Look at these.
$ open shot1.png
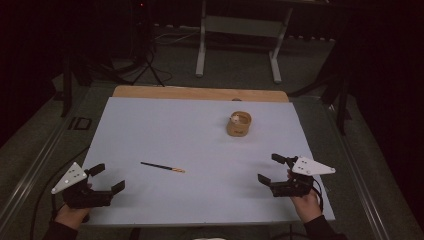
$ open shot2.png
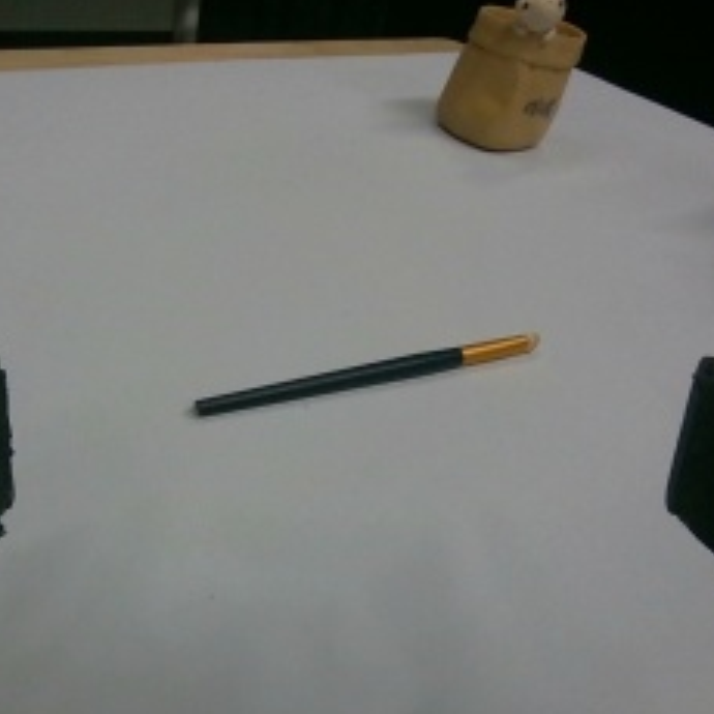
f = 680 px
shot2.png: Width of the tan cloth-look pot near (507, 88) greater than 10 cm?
No.

